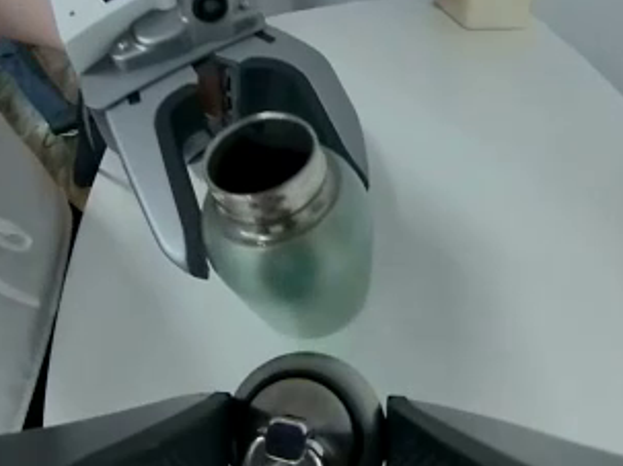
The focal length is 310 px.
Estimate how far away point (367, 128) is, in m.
0.272
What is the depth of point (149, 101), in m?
0.128
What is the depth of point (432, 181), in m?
0.233
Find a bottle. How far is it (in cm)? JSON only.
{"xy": [284, 220], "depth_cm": 10.1}
